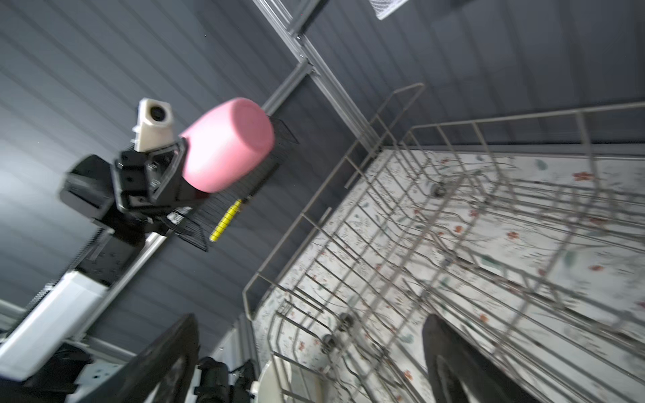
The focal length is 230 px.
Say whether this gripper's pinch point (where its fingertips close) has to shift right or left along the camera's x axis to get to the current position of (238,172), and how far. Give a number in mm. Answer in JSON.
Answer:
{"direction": "left", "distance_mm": 80}

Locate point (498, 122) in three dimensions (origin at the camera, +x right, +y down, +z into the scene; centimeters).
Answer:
(39.2, -14.4, 47.0)

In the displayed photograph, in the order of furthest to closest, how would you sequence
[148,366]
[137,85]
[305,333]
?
[137,85] → [305,333] → [148,366]

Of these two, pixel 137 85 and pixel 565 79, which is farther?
pixel 137 85

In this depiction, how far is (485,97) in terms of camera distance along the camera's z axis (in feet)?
1.462

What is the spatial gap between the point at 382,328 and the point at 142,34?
2.760ft

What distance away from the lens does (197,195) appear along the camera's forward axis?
11.69 inches

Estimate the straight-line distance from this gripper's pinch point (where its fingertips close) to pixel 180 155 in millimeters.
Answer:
232

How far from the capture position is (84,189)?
11.94 inches

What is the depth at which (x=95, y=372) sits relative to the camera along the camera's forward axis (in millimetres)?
392

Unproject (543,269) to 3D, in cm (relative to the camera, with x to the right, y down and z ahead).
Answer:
(32.1, 9.4, 31.1)

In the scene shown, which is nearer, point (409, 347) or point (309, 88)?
point (409, 347)

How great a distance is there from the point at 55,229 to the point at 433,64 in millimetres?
970

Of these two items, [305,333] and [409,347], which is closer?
[409,347]

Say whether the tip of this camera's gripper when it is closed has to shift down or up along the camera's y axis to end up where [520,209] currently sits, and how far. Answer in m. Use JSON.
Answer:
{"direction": "up", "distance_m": 0.029}

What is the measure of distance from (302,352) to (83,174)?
1.663 ft

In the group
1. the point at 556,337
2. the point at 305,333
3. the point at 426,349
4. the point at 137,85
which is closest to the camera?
the point at 426,349

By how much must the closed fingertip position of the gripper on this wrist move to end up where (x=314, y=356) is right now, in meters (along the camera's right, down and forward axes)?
(0.010, 0.272, 0.392)

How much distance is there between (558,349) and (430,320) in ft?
1.026

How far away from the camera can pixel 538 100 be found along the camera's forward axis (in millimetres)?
387

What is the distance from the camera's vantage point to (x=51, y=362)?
1.149 feet

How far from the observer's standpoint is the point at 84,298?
1.064 ft

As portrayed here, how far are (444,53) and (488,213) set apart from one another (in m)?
0.294

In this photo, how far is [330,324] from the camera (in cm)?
50.9

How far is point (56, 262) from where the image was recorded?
58.6 centimetres

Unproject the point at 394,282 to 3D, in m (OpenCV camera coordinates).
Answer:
(0.171, 0.165, 0.459)

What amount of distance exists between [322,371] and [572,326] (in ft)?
1.266
